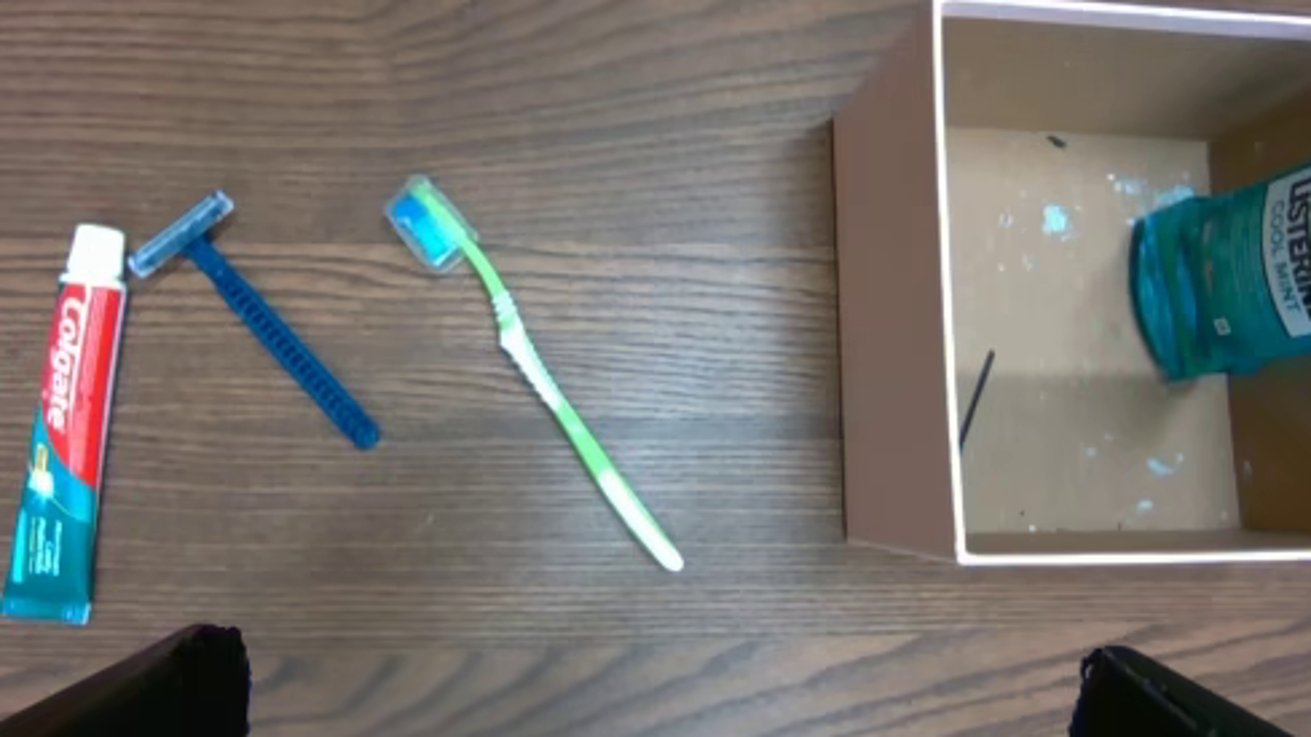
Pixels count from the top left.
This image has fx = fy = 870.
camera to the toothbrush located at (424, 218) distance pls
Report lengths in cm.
Around 34.5 centimeters.
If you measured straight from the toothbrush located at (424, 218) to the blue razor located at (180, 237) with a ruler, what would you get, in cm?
Approximately 9.0 centimeters.
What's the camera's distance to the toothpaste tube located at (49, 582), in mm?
311 millimeters from the camera.
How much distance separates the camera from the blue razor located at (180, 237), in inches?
Estimated at 12.9 inches.
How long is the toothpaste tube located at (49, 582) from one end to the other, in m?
It measures roughly 0.145 meters.
